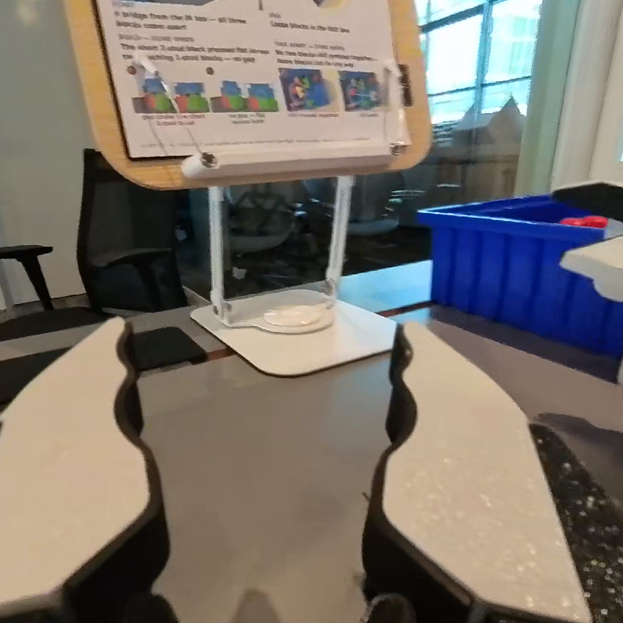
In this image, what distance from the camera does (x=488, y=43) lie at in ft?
15.370

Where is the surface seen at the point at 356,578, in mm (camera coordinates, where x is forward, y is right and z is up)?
(190, 17, -114)

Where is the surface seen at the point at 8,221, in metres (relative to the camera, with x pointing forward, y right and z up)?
(3.165, -2.181, 0.618)

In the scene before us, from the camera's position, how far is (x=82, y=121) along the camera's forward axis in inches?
130.78

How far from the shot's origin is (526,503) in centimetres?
7.5

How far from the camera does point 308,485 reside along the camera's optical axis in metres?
0.247

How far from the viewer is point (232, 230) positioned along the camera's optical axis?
3402mm

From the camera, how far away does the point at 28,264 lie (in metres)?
1.478

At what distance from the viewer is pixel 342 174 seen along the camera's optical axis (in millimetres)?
470

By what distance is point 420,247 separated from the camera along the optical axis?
13.940 ft

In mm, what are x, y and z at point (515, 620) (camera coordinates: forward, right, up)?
(59, 25, -40)

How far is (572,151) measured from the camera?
4100mm
